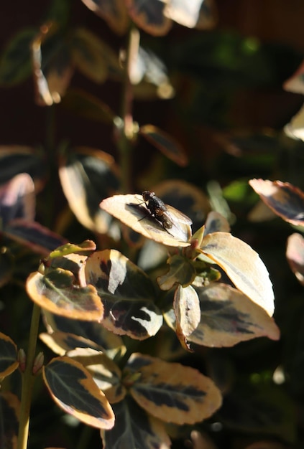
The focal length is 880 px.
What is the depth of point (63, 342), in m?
0.14
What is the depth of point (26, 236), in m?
0.14
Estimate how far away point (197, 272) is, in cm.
12.8
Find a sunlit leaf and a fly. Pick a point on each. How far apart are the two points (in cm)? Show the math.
Sunlit leaf: at (172, 390), depth ~ 13.7 cm
Fly: at (165, 213), depth ~ 12.9 cm
Gap in the image plane ~ 2.8 cm
Depth gap = 13.7 - 12.9 = 0.8 cm
Straight-line distance = sqrt(gap in the image plane**2 + depth gap**2) = sqrt(2.8**2 + 0.8**2) = 2.9 cm
